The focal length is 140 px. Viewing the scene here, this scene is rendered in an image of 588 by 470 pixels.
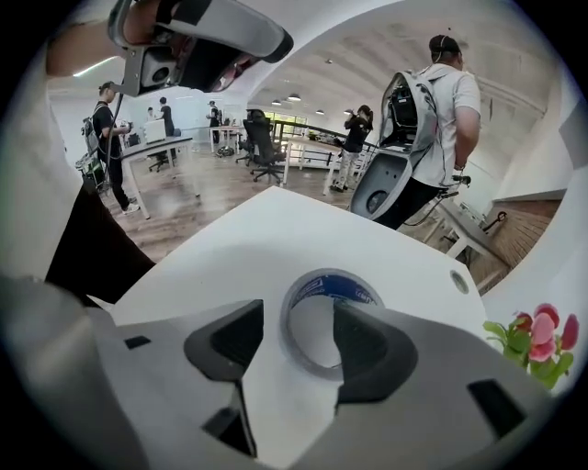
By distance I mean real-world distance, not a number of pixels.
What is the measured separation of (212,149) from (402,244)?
4.697 m

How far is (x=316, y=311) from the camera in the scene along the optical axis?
136mm

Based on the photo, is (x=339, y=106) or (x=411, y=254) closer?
(x=411, y=254)

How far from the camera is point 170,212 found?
4.188 feet

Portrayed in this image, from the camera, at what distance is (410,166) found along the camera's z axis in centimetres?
49.0

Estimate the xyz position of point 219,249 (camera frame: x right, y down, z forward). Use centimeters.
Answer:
(-10.9, 2.3, 18.0)

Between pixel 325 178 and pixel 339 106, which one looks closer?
pixel 325 178

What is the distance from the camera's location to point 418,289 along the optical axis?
6.83 inches

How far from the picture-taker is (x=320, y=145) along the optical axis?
70.94 inches

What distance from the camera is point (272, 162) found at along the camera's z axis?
6.812 ft

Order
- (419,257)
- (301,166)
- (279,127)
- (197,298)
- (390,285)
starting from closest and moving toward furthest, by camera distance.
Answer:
(197,298), (390,285), (419,257), (279,127), (301,166)

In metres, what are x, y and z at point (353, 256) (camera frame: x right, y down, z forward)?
(0.090, 0.038, 0.212)

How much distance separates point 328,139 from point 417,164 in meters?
1.913

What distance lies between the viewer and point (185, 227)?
1.166 meters

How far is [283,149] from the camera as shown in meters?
2.226

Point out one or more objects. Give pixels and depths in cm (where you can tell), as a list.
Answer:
- white table [275, 229]: 23.1 cm
- flowers [537, 335]

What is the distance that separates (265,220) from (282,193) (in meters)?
0.123

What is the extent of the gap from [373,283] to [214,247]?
0.231m
